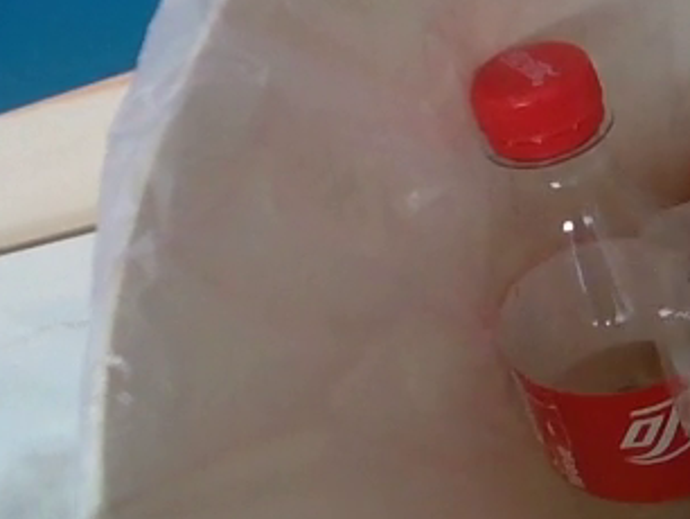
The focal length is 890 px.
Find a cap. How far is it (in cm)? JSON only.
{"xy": [540, 107], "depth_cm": 20.5}
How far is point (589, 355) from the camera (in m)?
0.224
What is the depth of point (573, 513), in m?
0.301
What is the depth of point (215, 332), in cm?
15.8
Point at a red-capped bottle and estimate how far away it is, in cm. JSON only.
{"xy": [578, 317], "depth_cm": 22.9}
